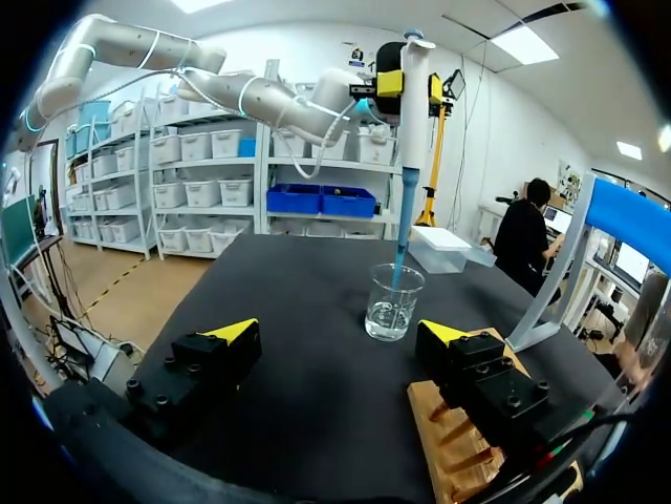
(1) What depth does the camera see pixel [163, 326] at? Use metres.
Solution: Roughly 1.021 metres
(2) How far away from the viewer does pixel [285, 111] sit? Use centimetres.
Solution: Roughly 39.5 centimetres
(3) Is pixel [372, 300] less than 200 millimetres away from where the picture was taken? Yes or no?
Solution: No
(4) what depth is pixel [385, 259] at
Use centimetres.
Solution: Roughly 48.4 centimetres
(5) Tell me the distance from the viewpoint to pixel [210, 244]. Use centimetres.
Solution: Roughly 172.1 centimetres
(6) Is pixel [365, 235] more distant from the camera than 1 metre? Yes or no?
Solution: Yes
